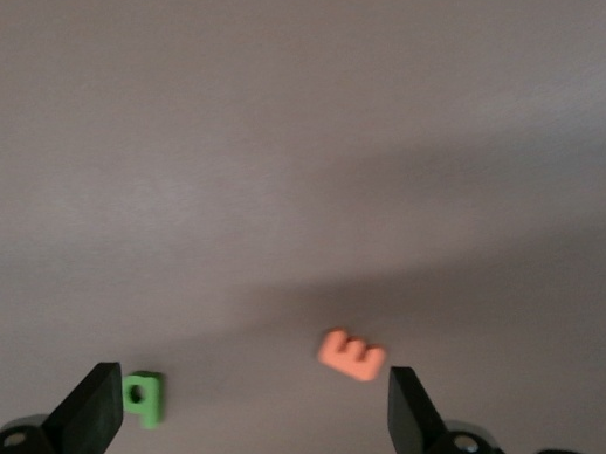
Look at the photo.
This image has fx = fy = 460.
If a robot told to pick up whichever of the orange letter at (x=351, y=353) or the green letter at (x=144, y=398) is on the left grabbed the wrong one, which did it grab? the orange letter
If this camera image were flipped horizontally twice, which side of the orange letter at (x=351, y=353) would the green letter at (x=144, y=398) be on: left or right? left
